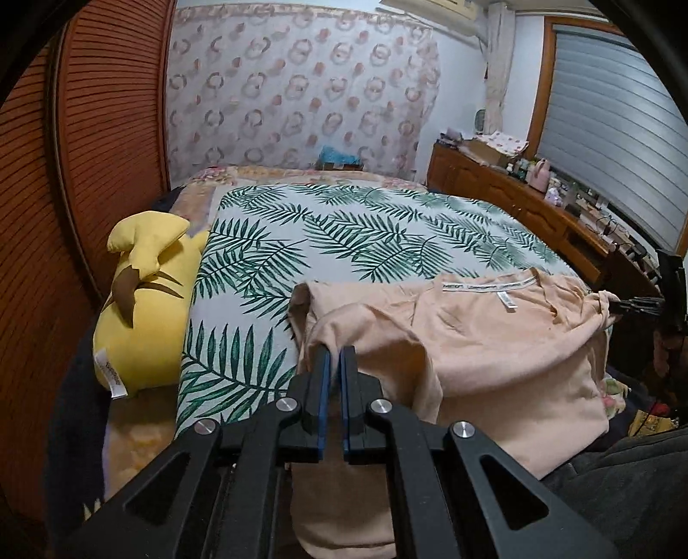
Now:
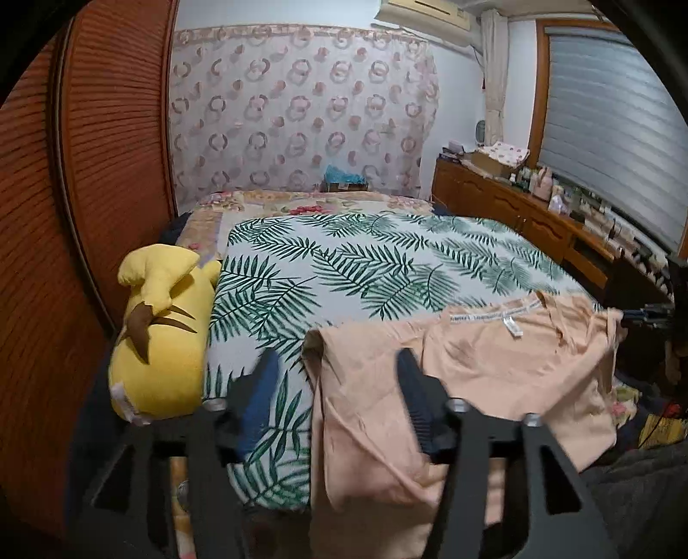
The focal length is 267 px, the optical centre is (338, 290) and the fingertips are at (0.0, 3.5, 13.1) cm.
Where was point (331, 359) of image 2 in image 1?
[317, 312]
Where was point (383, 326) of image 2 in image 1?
[374, 287]
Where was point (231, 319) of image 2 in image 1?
[217, 277]
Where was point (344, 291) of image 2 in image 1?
[334, 254]
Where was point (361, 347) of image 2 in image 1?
[350, 304]
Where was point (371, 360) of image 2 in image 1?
[360, 318]
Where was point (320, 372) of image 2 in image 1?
[306, 327]
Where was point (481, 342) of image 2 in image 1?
[474, 311]
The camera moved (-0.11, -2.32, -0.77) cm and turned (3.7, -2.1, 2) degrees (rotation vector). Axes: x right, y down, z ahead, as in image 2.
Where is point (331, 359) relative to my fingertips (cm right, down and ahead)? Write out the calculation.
Same point in image 1: (317, 312)
Lens distortion: small
Without the rotation = (317, 312) rotated by (-3.7, 2.1, -2) degrees = (328, 330)
Parallax in y = 330 - 359 = -29 px
Pixels from centre = 330 - 290 = 40 px
Depth = (focal length · move down - pixels from centre · move ahead) / parallax = (267 · (-2.32) - 40 · (-0.77)) / (-29) = (-619.44 - (-30.8)) / (-29) = -588.64 / (-29) = 20.3 cm
Right of the camera = (x - centre x) · depth / focal length = (331 - 338) · 20.3 / 267 = -0.5 cm
Down from the camera = (y - centre y) · depth / focal length = (359 - 290) · 20.3 / 267 = 5.2 cm
Offset = (right, down, depth) - fingertips = (-0.5, 5.2, 20.3) - (0.0, 3.5, 13.1) = (-0.5, 1.7, 7.2) cm
Between the fingers? no
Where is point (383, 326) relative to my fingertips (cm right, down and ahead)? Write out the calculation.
Same point in image 1: (374, 287)
Lens distortion: small
Without the rotation = (374, 287) rotated by (-3.7, 2.1, -2) degrees = (384, 303)
Parallax in y = 303 - 326 = -23 px
Pixels from centre = 303 - 290 = 13 px
Depth = (focal length · move down - pixels from centre · move ahead) / parallax = (267 · (-2.32) - 13 · (-0.77)) / (-23) = (-619.44 - (-10.01)) / (-23) = -609.43 / (-23) = 26.5 cm
Right of the camera = (x - centre x) · depth / focal length = (383 - 338) · 26.5 / 267 = 4.5 cm
Down from the camera = (y - centre y) · depth / focal length = (326 - 290) · 26.5 / 267 = 3.6 cm
Offset = (right, down, depth) - fingertips = (4.5, 3.6, 26.5) - (0.0, 3.5, 13.1) = (4.5, 0.1, 13.4) cm
Between the fingers? no
